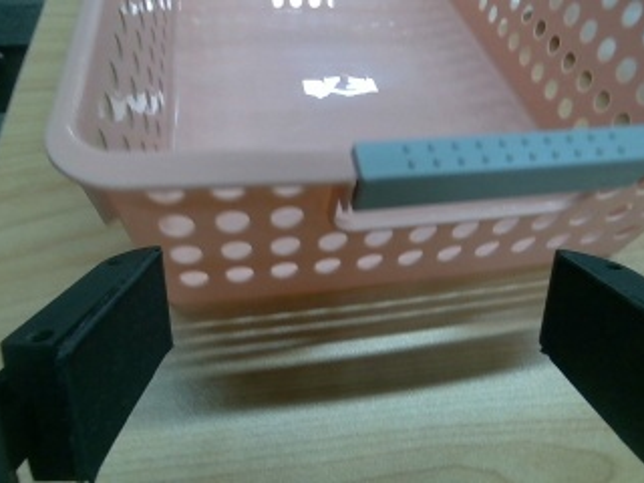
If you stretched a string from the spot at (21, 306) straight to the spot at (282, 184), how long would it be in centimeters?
13.1
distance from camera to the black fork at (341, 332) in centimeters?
Black fork not found
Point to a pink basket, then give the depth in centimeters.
(194, 159), 9.7 centimeters
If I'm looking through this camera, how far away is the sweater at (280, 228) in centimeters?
No sweater in this image
